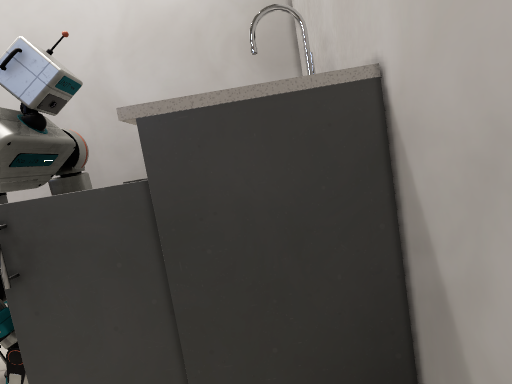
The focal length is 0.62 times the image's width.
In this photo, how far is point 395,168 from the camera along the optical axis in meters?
0.753

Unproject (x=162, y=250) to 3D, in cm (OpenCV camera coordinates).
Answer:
(-22.9, 14.4, 79.2)

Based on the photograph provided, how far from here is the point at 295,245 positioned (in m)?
0.789

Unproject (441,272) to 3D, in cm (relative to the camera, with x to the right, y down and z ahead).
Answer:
(35.8, 15.5, 62.2)

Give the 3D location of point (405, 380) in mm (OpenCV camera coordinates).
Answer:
(383, 482, 826)

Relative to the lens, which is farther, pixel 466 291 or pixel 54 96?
pixel 54 96

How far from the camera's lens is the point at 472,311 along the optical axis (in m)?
0.542

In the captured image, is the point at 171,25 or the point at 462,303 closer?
the point at 462,303

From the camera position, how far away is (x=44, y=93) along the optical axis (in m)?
1.048

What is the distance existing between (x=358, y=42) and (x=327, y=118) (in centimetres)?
26.5

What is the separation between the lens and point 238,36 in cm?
171.5

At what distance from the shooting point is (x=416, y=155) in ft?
2.114

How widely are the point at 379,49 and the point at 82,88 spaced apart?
160.1 centimetres

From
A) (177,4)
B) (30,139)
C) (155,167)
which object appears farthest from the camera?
(177,4)

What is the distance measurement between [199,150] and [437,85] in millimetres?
499

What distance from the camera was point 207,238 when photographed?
788 millimetres

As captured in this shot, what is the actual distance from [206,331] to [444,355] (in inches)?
21.04

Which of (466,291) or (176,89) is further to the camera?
(176,89)

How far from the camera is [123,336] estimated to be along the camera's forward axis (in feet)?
2.750

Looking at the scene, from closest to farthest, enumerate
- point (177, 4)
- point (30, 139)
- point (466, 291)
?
point (466, 291) < point (30, 139) < point (177, 4)

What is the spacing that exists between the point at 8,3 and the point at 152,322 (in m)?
1.896

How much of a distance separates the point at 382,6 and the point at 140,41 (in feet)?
4.658

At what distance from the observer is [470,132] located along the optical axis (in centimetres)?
47.3
